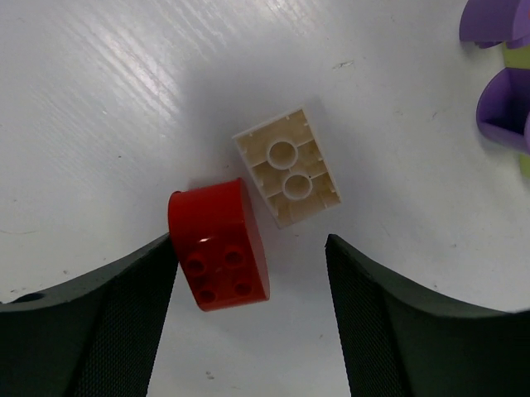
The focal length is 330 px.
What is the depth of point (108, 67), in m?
0.137
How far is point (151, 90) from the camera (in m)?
0.141
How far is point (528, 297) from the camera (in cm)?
19.9
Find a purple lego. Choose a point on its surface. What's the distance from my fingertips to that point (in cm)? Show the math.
Where the fingertips would meet: pixel (250, 239), depth ~ 14.9 cm
Purple lego: pixel (503, 109), depth ~ 14.6 cm
Ahead = object depth - fingertip depth = 14.6 - 14.9 = -0.3 cm
Right of the fingertips ~ 11.5 cm
Down from the fingertips ~ -5.9 cm
Straight-line distance = sqrt(ahead**2 + right**2 + down**2) = sqrt((-0.3)**2 + 11.5**2 + (-5.9)**2) = 12.9 cm
